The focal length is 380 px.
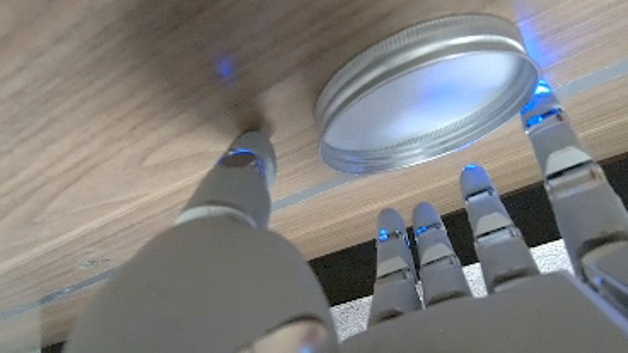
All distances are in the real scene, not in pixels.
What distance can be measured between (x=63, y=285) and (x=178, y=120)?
10.19 inches

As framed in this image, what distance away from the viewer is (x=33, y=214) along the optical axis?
179mm

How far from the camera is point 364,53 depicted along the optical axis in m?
0.117

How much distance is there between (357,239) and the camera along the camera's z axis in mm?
442

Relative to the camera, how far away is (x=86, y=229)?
0.691 feet

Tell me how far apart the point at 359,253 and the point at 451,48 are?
39.0cm

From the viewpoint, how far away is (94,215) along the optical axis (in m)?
0.197

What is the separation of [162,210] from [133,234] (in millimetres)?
39

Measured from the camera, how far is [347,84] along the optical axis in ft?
0.394

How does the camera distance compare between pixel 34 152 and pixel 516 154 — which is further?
pixel 516 154

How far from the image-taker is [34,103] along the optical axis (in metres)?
0.112

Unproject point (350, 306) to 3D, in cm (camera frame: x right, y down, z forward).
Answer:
(4.4, 14.0, 43.2)

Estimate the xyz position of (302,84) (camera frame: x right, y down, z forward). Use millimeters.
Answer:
(-3, -28, 128)

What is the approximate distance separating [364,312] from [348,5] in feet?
1.221

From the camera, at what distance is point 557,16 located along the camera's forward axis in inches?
4.79

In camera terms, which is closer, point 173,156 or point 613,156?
point 173,156

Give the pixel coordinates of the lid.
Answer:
(424, 91)

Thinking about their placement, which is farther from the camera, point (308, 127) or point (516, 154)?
point (516, 154)
